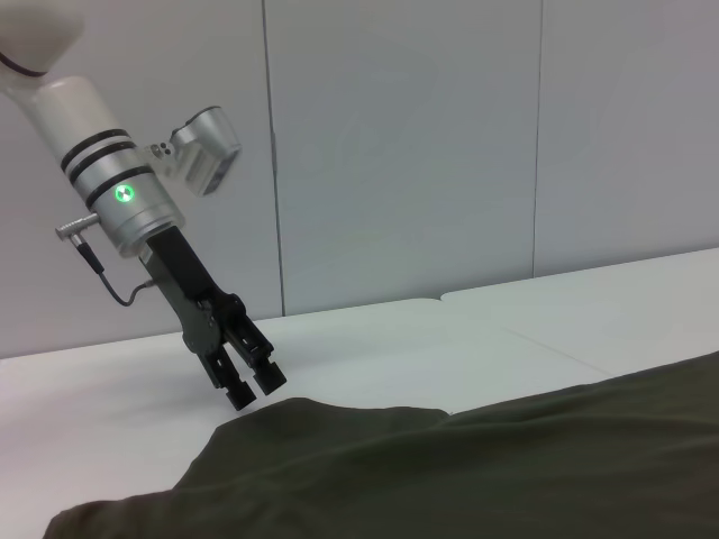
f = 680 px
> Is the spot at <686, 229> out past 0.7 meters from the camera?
Yes.
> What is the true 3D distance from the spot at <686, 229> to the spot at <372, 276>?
Approximately 0.569 meters.
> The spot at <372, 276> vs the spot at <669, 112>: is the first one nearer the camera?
Yes.
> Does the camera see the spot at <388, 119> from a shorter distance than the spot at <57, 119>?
No.
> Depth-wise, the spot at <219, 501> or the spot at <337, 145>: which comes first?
The spot at <219, 501>.
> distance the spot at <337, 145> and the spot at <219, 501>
Approximately 0.522 meters.
